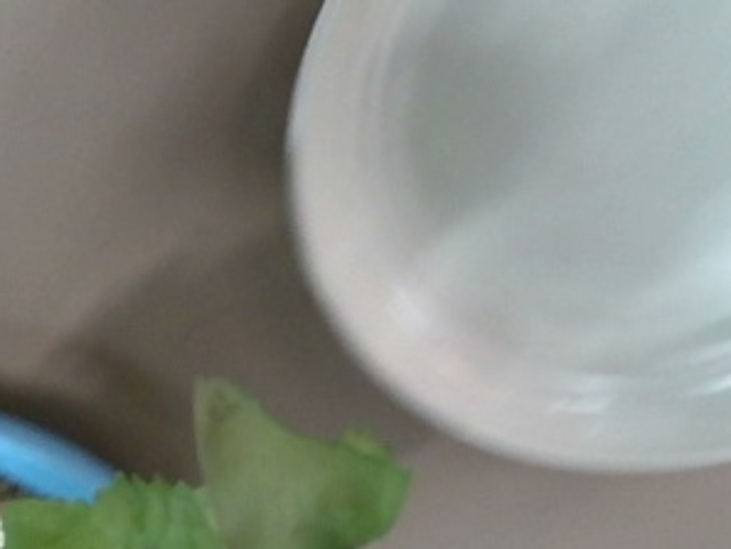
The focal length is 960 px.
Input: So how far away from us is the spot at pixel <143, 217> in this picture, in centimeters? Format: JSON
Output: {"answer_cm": 26.2}
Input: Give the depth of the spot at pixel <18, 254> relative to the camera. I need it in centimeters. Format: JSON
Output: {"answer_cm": 26.9}
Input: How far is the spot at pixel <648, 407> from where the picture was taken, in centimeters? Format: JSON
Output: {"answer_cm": 28.6}
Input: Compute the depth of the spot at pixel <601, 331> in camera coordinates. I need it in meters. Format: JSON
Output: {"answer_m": 0.279}
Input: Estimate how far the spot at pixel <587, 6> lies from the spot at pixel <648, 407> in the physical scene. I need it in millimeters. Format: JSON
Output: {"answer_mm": 124}
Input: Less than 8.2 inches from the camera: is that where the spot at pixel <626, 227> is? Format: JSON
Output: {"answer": false}
